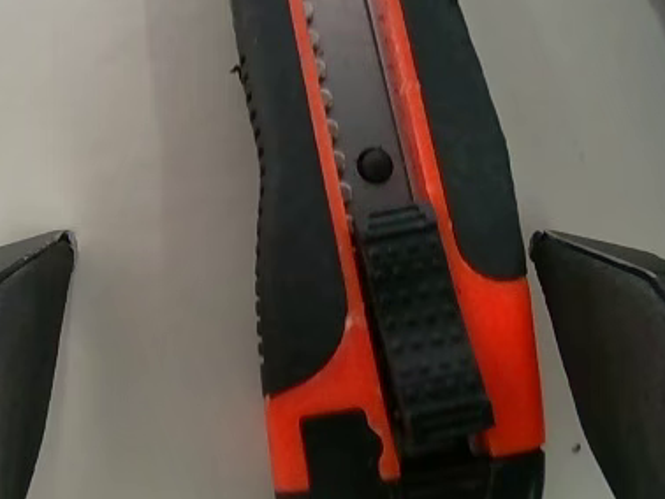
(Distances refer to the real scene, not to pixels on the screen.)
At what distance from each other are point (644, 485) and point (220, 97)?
74 mm

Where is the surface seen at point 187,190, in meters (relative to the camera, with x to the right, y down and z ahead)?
(-0.022, -0.009, 0.102)

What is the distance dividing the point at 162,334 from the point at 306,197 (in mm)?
30

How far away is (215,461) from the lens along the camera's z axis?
98 millimetres

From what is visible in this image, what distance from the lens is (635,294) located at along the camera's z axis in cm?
8.1

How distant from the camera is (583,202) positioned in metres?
0.112

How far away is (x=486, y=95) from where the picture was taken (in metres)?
0.095

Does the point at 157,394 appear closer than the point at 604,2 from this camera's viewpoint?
Yes

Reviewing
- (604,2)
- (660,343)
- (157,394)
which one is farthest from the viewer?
(604,2)

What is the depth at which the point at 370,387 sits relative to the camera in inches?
3.42

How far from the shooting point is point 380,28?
9.4cm

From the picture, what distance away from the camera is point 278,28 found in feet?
0.305

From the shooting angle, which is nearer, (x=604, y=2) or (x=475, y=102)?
(x=475, y=102)

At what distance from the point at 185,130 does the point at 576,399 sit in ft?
0.215

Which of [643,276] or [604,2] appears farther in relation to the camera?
[604,2]

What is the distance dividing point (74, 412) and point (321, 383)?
36 mm

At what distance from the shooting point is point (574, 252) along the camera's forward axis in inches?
3.61

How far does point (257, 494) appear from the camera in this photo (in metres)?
0.098

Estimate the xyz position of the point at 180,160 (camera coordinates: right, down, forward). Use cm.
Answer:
(-2.3, -1.3, 10.2)

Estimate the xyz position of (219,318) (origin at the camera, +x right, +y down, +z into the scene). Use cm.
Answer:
(-1.7, 1.0, 10.0)

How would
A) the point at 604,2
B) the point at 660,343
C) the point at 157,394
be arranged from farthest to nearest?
the point at 604,2 → the point at 157,394 → the point at 660,343
